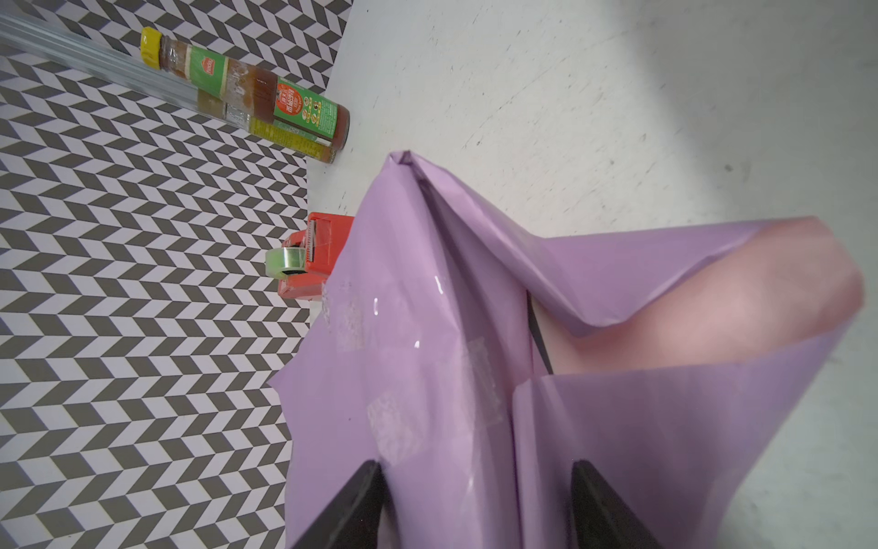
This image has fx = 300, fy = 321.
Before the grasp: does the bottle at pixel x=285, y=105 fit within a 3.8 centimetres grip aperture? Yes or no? no
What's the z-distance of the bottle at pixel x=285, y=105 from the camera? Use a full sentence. The distance between the lens and the bottle at pixel x=285, y=105 is 0.362 metres.
